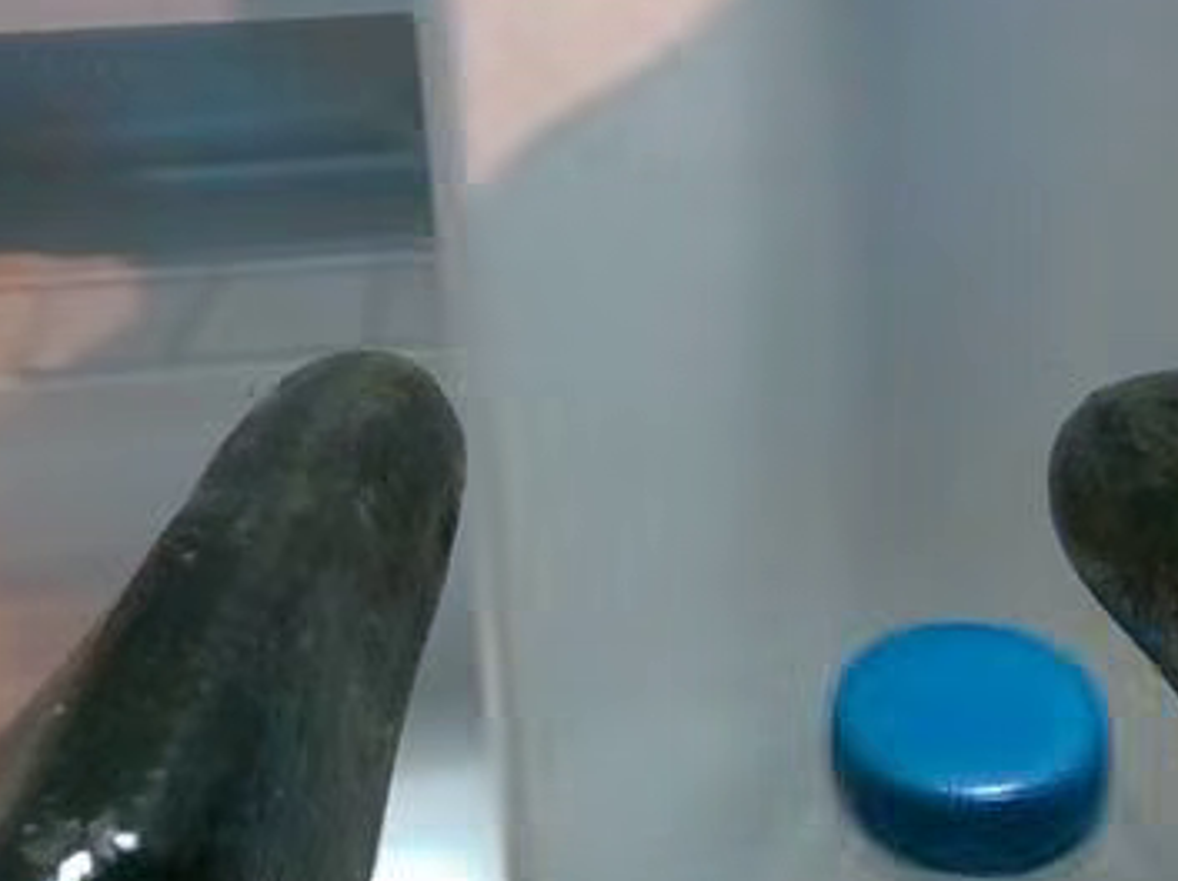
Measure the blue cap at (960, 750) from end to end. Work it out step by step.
Physical span ≈ 2.6 cm
Edges: (829, 750), (1109, 750)
Span in the image = 1109 − 829 = 280 px
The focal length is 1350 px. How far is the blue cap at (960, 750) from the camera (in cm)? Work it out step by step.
Depth = focal length × physical span ÷ span in the image = 1350 × 2.6 ÷ 280 = 12.5 cm
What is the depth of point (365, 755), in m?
0.076
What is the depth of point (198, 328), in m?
0.449
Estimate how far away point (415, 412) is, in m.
0.092
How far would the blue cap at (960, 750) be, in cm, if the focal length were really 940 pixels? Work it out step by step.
Depth = focal length × physical span ÷ span in the image = 940 × 2.6 ÷ 280 = 8.7 cm
